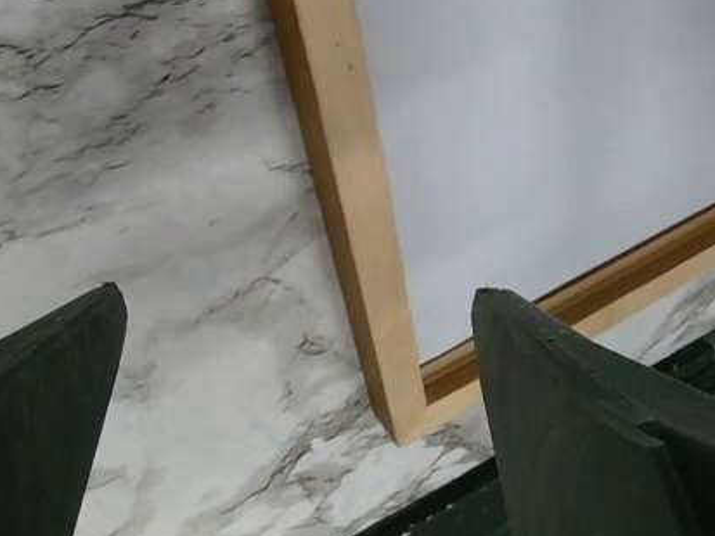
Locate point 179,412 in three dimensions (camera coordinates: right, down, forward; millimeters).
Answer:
(-60, 48, 229)

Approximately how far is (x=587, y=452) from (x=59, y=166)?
0.137m

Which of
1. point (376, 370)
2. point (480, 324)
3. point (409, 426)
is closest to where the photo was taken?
point (480, 324)

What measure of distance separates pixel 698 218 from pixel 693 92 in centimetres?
6.5

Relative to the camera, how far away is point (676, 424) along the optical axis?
7.8 centimetres

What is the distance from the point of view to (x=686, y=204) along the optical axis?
303 millimetres

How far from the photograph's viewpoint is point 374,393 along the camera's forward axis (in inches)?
10.12

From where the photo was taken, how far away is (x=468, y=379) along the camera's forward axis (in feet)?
0.873

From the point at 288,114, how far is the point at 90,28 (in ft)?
0.189

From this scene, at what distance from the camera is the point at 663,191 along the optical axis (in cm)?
29.0

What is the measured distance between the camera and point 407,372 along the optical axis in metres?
0.242

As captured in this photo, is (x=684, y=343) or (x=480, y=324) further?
(x=684, y=343)

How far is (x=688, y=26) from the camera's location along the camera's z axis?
9.64 inches

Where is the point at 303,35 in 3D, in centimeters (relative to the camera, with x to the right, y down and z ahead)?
(-1.3, -5.5, 15.7)

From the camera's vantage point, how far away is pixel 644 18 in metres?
0.232

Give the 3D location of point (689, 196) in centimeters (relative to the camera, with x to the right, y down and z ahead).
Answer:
(14.6, -3.2, 30.1)

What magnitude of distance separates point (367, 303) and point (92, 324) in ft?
0.328

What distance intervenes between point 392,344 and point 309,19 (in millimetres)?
115

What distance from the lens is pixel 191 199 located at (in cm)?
18.8

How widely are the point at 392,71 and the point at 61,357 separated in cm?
12.5

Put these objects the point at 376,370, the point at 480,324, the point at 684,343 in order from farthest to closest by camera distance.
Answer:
the point at 684,343 → the point at 376,370 → the point at 480,324

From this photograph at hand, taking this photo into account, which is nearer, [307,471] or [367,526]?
[307,471]
